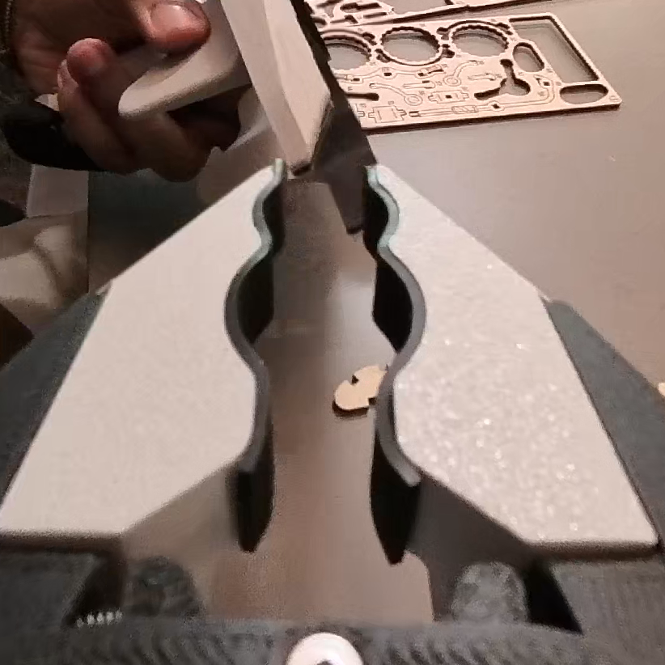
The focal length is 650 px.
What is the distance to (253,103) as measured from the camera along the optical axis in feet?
0.745

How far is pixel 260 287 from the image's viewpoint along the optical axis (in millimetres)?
103

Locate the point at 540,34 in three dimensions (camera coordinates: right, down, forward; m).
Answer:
(0.127, -0.184, 0.368)

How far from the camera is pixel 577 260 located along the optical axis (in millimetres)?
269

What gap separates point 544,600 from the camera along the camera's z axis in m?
0.068

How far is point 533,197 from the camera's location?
0.947 feet

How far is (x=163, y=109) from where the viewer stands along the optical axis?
17.5 centimetres

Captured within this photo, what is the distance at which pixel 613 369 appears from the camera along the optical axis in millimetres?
85

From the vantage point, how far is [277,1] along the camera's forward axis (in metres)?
0.164

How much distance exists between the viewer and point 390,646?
5.7 centimetres
